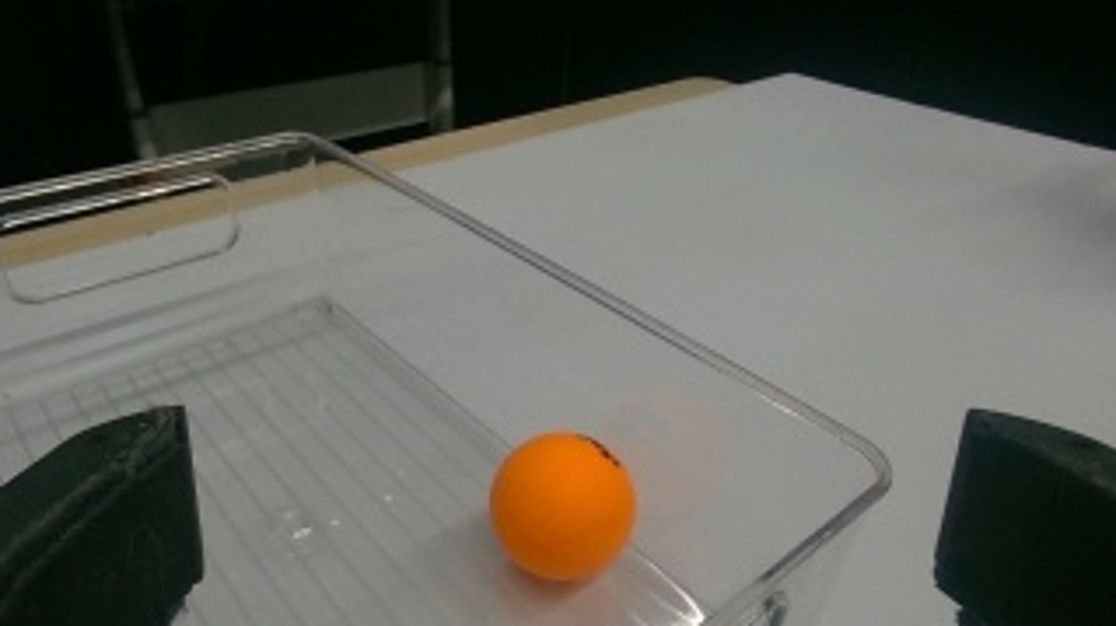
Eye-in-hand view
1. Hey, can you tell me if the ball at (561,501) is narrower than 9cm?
Yep
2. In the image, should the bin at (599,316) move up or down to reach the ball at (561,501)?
Down
